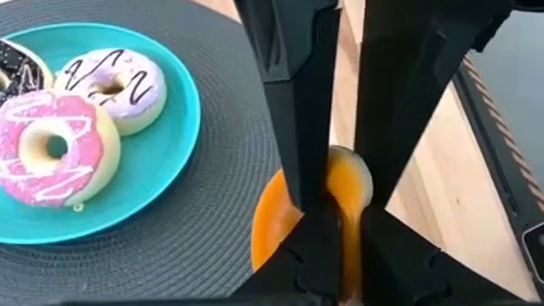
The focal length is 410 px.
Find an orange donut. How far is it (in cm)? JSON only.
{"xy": [349, 182], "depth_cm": 11.2}
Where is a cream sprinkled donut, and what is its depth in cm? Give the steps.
Position in the image: (113, 75)
Endpoints: (78, 56), (159, 113)
Span in the image = sqrt((159 - 78)^2 + (113 - 56)^2) = 99 px
True span ≈ 8.6 cm
Depth = focal length * true span / span in the image = 410 * 8.6 / 99 = 35.6 cm
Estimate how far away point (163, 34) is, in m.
0.461
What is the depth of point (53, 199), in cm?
29.3
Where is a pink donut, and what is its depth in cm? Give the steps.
Position in the image: (48, 182)
Endpoints: (52, 91), (52, 206)
Span in the image = 206 - 91 = 115 px
True span ≈ 8.7 cm
Depth = focal length * true span / span in the image = 410 * 8.7 / 115 = 31.0 cm
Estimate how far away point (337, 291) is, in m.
0.063
